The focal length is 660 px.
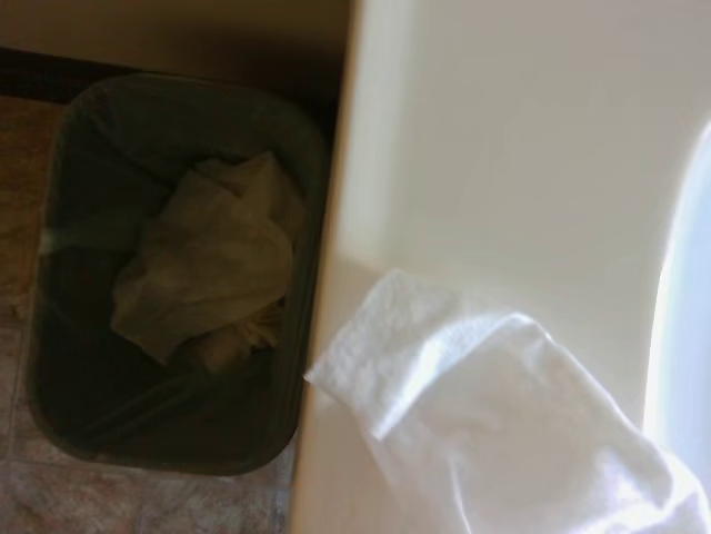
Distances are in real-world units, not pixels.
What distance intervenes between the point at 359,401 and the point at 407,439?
0.02m

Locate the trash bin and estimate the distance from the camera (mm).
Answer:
[168, 268], 757 mm

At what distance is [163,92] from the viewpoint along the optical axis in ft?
2.09

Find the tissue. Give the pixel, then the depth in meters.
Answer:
(500, 423), 0.200 meters

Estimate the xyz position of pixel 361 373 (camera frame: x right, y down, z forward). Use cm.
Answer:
(-0.1, 3.0, 19.4)

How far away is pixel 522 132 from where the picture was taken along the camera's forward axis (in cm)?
20.6

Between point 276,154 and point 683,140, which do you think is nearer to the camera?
point 683,140

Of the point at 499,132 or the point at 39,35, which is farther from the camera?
the point at 39,35

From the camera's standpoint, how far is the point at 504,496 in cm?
20.0

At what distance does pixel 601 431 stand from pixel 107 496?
3.239 ft

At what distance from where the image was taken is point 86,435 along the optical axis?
0.65m

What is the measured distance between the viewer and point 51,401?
647 mm

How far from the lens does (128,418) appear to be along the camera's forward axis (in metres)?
0.69

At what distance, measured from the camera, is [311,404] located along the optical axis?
8.01 inches

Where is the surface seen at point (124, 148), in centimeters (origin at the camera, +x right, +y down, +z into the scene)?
(-25.2, -12.9, 70.6)

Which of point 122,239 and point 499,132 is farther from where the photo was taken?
point 122,239

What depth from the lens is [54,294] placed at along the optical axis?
0.65m

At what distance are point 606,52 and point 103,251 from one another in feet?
2.08

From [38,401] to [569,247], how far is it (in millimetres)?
581
